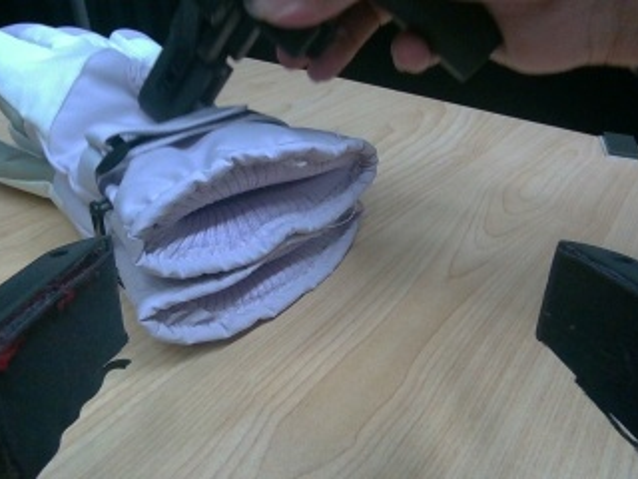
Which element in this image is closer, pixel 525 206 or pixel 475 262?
pixel 475 262

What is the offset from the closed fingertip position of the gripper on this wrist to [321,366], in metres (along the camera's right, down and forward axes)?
(-0.001, 0.040, 0.049)

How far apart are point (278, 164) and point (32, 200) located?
0.182 m

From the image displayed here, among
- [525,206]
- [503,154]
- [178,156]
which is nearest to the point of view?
[178,156]

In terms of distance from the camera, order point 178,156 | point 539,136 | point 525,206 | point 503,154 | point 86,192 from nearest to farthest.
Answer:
point 178,156 → point 86,192 → point 525,206 → point 503,154 → point 539,136

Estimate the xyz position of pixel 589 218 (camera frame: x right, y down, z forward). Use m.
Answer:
(0.156, -0.012, 0.260)

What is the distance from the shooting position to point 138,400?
14.6 centimetres

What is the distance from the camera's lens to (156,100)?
0.197m

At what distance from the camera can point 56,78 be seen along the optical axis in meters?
0.198

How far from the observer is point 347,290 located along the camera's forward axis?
7.85 inches

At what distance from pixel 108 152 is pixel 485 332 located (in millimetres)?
171

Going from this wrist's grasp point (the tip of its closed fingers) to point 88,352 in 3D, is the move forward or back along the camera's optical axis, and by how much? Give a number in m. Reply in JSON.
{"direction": "back", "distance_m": 0.042}

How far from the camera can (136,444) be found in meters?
0.133

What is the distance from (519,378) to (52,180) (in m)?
0.228

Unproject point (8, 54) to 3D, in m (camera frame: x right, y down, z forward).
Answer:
(-0.163, -0.097, 0.216)

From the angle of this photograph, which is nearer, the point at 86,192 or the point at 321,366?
the point at 321,366

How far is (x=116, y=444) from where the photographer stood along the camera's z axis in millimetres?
132

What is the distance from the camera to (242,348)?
16.8 centimetres

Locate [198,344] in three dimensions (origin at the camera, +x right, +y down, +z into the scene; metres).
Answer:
(-0.048, 0.042, 0.169)

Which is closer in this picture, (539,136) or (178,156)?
(178,156)

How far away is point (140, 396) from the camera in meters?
0.147

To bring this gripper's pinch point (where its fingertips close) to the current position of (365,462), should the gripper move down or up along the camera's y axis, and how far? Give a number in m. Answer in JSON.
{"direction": "down", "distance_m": 0.061}

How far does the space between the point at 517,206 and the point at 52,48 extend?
0.277 metres

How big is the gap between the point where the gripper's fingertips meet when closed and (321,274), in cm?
8.9

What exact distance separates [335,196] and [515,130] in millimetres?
244

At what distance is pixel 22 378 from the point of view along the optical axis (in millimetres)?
57

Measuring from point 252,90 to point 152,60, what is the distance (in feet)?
0.715
